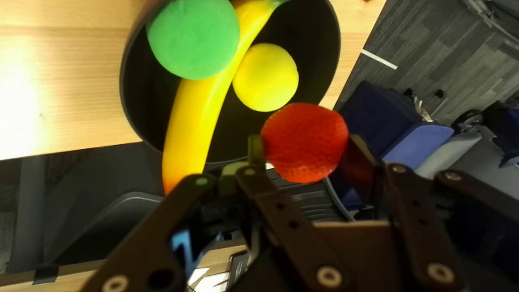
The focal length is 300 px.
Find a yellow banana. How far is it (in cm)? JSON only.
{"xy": [200, 93], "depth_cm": 22.0}
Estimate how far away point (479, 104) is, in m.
2.19
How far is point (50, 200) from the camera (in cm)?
96.0
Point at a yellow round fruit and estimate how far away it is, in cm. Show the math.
Pixel: (265, 80)
Opposite edges: (252, 109), (282, 48)
Apparent size = √((282 - 252)² + (109 - 48)²) = 68 px
Real size ≈ 5.6 cm
Depth = focal length × real size / apparent size = 300 × 5.6 / 68 = 24.7 cm
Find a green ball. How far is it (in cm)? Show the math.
Pixel: (193, 29)
Opposite edges: (148, 39), (239, 39)
Apparent size = 239 - 148 = 91 px
Real size ≈ 5.8 cm
Depth = focal length × real size / apparent size = 300 × 5.8 / 91 = 19.1 cm
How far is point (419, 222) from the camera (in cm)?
8.6
